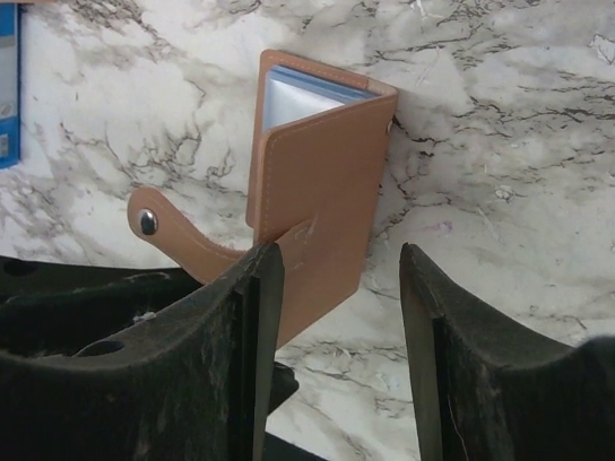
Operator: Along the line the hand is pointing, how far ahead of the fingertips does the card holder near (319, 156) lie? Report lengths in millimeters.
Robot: That'd be 45 mm.
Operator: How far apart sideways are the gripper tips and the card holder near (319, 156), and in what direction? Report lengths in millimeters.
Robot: 8 mm left, roughly.
